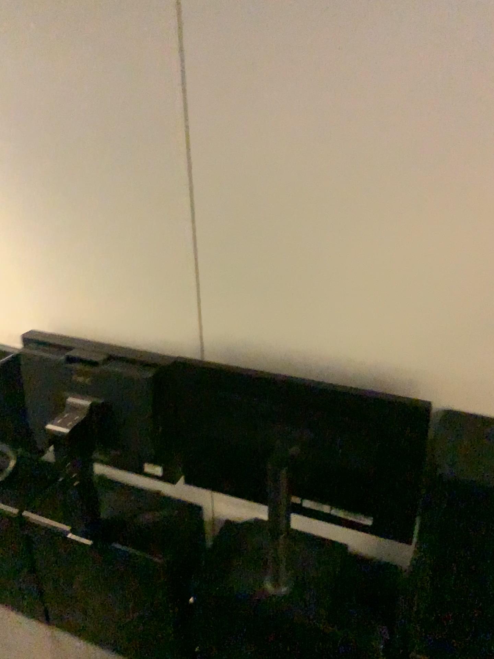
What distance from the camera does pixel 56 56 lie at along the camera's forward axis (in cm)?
115

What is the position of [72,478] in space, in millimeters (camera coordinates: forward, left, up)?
(1602, 509, -458)

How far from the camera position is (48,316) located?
149 centimetres

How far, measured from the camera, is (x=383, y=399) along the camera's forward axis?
44.3 inches

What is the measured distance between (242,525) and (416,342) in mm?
711

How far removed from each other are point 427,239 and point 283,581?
0.83 metres

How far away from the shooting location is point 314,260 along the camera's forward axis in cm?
110

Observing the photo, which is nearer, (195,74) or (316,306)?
(195,74)

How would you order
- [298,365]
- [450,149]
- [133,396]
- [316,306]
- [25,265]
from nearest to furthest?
[450,149] < [316,306] < [298,365] < [133,396] < [25,265]

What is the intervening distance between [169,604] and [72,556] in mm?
345

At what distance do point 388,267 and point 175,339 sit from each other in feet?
1.78

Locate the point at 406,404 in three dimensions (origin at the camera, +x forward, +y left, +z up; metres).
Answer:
(1.11, -0.32, -0.17)

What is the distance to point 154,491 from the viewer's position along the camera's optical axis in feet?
5.06

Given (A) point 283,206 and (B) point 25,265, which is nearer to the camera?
(A) point 283,206

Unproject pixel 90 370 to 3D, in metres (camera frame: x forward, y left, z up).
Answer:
(1.33, 0.38, -0.12)

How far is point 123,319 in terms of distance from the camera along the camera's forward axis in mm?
1375

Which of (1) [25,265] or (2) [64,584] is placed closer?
(1) [25,265]

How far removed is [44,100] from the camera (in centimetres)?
121

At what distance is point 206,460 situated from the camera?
1315 millimetres

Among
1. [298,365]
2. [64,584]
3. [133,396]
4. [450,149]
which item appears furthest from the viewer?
[64,584]

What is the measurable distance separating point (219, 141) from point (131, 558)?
1.07 meters

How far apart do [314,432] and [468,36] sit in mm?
753

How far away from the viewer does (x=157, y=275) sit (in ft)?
4.17
